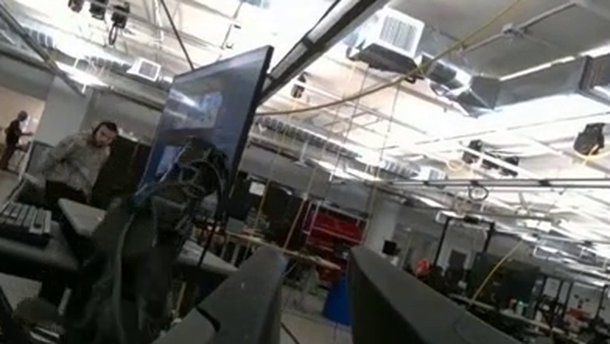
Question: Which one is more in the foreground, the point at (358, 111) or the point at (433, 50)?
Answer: the point at (433, 50)

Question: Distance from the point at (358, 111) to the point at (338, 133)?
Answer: roughly 0.34 meters

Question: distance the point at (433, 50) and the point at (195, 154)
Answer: roughly 3.83 meters

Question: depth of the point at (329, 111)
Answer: roughly 5.61 meters

